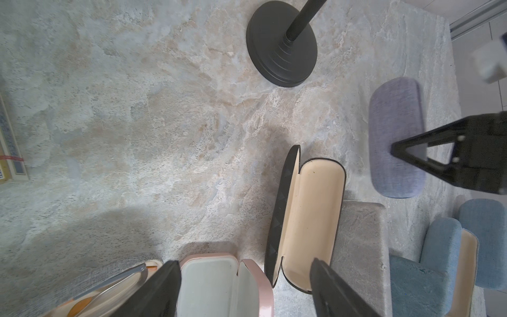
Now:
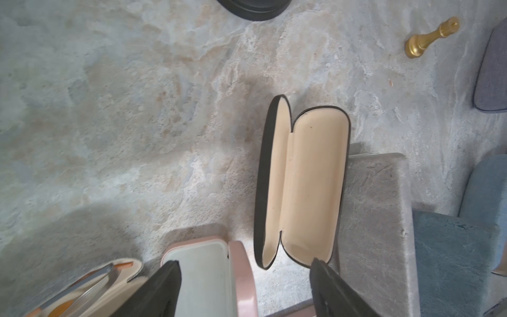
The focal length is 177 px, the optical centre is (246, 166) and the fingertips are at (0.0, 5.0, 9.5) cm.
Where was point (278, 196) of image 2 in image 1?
[285, 224]
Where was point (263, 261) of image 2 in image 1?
[273, 278]
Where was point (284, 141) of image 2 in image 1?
[294, 180]
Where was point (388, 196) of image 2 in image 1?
[371, 235]
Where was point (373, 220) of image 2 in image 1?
[360, 254]
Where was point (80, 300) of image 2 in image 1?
[97, 300]
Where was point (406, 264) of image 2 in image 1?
[384, 293]
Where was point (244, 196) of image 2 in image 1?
[255, 220]
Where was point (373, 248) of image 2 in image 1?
[358, 279]
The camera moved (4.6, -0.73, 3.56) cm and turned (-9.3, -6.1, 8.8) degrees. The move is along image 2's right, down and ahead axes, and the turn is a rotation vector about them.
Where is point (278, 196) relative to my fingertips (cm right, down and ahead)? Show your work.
Match in image 1: (285, 224)
Lens distortion: small
Corrected for the turn = (285, 224) rotated by (9.3, 6.1, -8.8) degrees = (310, 187)
Disparity in x = 310 − 278 = 32 px
Pixels from centre = 310 − 246 = 64 px
Depth = (focal length × move right − pixels from centre × move ahead) / disparity = (177 × 4.6 − 64 × 3.56) / 32 = (814.2 − 227.84) / 32 = 586.36 / 32 = 18.3 cm
Right of the camera ≈ 3.3 cm
Down from the camera ≈ 2.9 cm
From the fingertips = (right, down, depth) − fingertips = (3.3, 2.9, 18.3) − (0.0, 5.0, 9.5) = (3.3, -2.1, 8.8) cm
Between the fingers? no
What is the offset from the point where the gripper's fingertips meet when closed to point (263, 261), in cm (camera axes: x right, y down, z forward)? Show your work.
Match in image 1: (273, 278)
Lens distortion: small
Corrected for the turn = (273, 278) rotated by (9.3, 6.1, -8.8) degrees = (304, 237)
Disparity in x = 304 − 263 = 41 px
Pixels from centre = 304 − 246 = 58 px
Depth = (focal length × move right − pixels from centre × move ahead) / disparity = (177 × 4.6 − 58 × 3.56) / 41 = (814.2 − 206.48) / 41 = 607.72 / 41 = 14.8 cm
Right of the camera ≈ 1.5 cm
Down from the camera ≈ 7.4 cm
From the fingertips = (right, down, depth) − fingertips = (1.5, 7.4, 14.8) − (0.0, 5.0, 9.5) = (1.5, 2.4, 5.3) cm
Between the fingers? no
